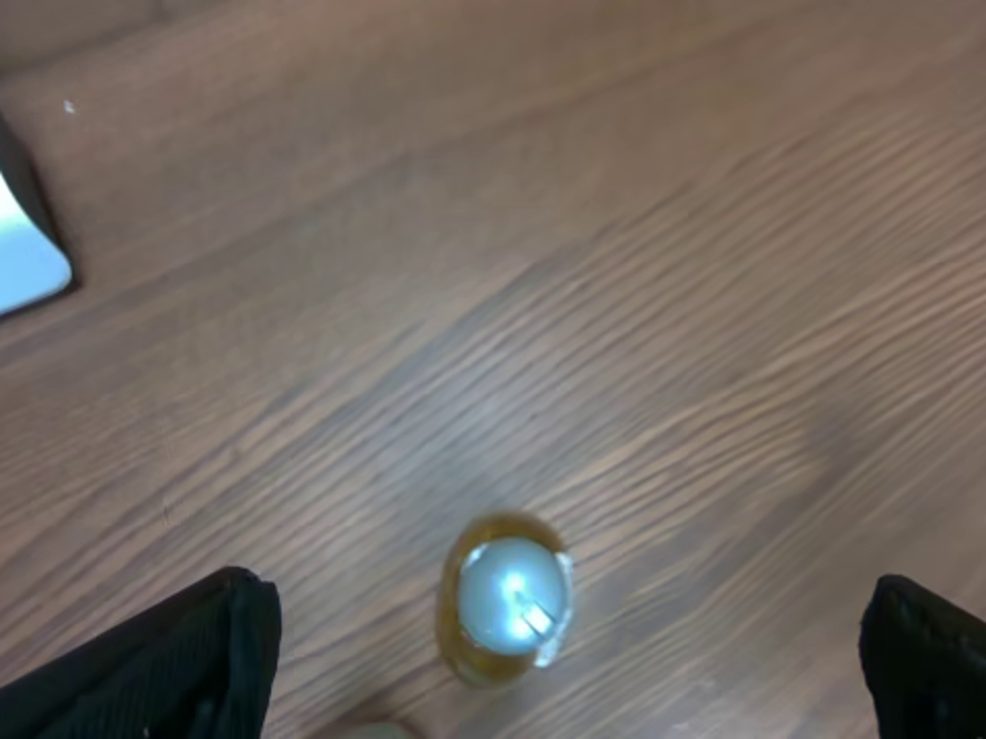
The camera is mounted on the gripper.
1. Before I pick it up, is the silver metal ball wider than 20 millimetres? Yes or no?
Yes
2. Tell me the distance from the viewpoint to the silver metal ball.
About 182 millimetres
